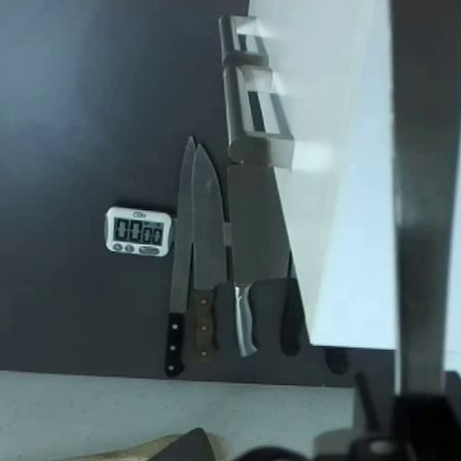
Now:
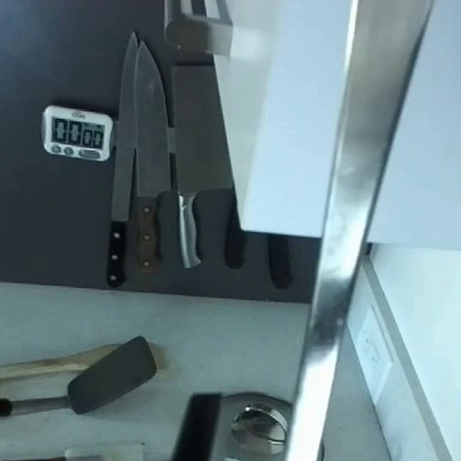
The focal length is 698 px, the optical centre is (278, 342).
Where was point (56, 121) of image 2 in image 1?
[118, 220]
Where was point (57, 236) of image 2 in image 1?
[117, 328]
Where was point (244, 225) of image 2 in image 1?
[315, 339]
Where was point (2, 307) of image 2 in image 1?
[64, 400]
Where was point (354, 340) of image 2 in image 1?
hidden
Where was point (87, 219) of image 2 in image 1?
[147, 311]
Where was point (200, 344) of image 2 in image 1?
[257, 433]
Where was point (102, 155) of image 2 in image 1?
[161, 251]
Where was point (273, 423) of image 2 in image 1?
out of view
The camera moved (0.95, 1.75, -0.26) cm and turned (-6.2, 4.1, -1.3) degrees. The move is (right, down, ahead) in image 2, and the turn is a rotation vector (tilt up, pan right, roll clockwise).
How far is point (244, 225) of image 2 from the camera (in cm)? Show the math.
In image 1: (315, 339)
Lens distortion: small
Corrected for the turn = (315, 339) rotated by (6.2, -4.1, 1.3) degrees = (266, 263)
Parallax in y = 263 - 225 = 38 px
Pixels from centre = 263 - 342 = -79 px
Depth = (focal length · move down - pixels from centre · move ahead) / parallax = (698 · 1.75 - (-79) · (-0.26)) / 38 = (1221.5 - 20.54) / 38 = 1200.96 / 38 = 31.6 cm
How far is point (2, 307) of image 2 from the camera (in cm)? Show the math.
In image 1: (64, 400)
Lens distortion: small
Corrected for the turn = (64, 400) rotated by (6.2, -4.1, 1.3) degrees = (8, 319)
Parallax in y = 319 - 307 = 12 px
Pixels from centre = 319 - 342 = -23 px
Depth = (focal length · move down - pixels from centre · move ahead) / parallax = (698 · 1.75 - (-23) · (-0.26)) / 12 = (1221.5 - 5.98) / 12 = 1215.52 / 12 = 101.3 cm
